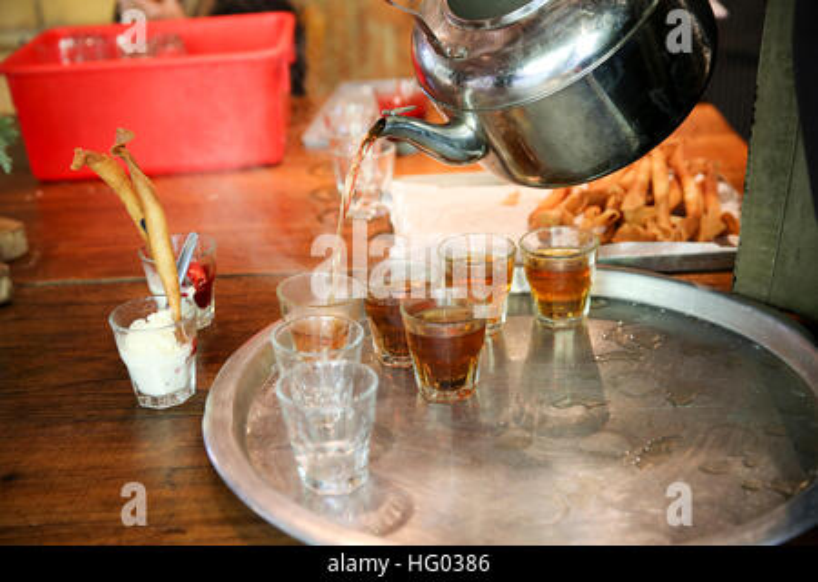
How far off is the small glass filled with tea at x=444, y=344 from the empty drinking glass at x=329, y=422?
0.124 m
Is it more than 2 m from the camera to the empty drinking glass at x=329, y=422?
no
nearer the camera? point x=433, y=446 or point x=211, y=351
point x=433, y=446
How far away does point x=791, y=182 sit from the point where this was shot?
1.092 m
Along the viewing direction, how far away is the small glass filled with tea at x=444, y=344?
0.993 m
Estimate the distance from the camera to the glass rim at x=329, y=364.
0.974 m
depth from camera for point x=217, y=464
0.922 m
